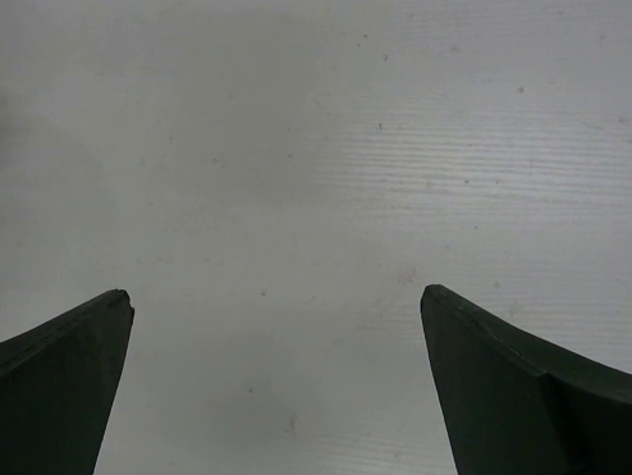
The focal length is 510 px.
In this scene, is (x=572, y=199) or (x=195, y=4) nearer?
(x=572, y=199)

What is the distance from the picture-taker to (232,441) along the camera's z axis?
330 mm

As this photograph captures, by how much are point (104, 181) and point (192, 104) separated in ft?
0.268

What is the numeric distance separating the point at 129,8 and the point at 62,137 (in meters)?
0.102

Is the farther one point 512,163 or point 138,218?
point 138,218

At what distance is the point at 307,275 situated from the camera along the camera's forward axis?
1.071 feet

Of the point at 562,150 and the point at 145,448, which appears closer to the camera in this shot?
the point at 562,150

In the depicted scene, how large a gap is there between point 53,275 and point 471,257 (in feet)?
0.927

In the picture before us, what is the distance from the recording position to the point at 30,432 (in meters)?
0.091

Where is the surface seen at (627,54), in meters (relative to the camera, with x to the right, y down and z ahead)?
(0.187, -0.110, 0.308)

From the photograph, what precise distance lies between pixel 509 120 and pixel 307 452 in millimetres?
244

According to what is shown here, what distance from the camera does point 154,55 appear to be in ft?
1.119

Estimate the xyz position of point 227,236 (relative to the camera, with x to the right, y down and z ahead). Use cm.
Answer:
(-5.9, -0.1, 33.3)

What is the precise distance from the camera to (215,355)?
0.332 meters

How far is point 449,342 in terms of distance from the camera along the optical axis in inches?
4.92

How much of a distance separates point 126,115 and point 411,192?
0.200 metres

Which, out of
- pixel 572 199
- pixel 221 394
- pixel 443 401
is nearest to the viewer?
pixel 443 401

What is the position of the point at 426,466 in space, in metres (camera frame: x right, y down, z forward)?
(0.068, 0.142, 0.316)

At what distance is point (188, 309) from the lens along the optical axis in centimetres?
33.5

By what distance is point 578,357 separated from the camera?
0.299ft

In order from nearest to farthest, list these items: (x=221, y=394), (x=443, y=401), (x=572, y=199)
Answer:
1. (x=443, y=401)
2. (x=572, y=199)
3. (x=221, y=394)

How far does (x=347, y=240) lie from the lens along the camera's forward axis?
12.76 inches

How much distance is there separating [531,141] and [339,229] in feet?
0.423
